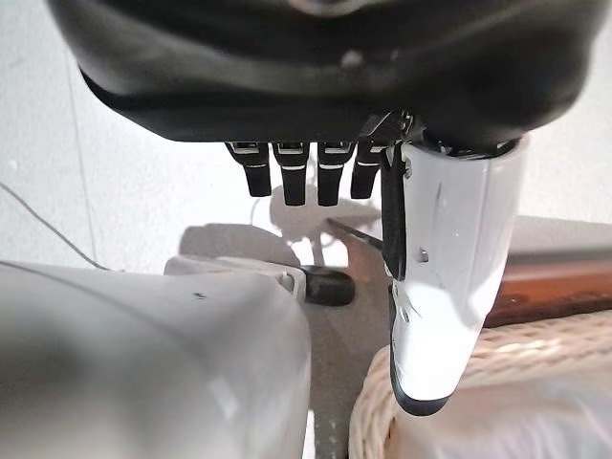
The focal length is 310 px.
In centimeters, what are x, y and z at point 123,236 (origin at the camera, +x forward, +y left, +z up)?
(50.7, 31.1, -1.9)

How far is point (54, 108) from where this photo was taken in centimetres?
49.8

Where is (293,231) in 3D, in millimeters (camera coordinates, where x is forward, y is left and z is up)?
(535, 37, -12)

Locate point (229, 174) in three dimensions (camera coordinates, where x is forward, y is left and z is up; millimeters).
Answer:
(524, 145, 85)

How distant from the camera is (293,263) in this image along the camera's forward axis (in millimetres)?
535

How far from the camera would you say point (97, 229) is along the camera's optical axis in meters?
0.503

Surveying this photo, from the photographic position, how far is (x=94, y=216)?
1.652 ft

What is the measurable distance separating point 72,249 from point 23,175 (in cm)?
14.1

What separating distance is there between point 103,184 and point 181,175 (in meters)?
0.123

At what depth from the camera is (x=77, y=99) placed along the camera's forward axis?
50.0cm

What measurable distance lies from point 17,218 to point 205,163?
307mm

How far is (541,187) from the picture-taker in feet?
1.987

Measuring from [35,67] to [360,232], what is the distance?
0.594 meters

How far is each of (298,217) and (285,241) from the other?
0.047m

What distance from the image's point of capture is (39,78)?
49.5 cm

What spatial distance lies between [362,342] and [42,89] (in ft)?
2.216

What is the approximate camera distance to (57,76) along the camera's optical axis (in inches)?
19.55

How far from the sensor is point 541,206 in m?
0.605
